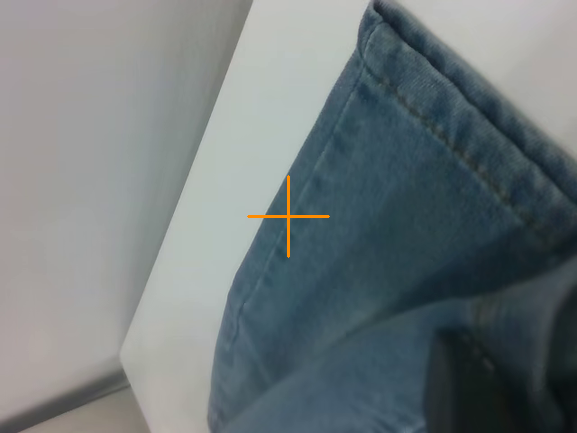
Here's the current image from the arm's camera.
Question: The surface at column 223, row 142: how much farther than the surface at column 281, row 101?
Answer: About 6.6 centimeters

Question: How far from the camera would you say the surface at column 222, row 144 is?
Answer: About 33.0 centimeters

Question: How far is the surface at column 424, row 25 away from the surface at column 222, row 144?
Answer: About 17.1 centimeters

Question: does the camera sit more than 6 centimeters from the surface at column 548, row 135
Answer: Yep

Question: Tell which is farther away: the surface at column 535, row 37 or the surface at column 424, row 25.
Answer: The surface at column 424, row 25

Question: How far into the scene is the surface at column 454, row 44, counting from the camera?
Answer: About 17.4 centimeters

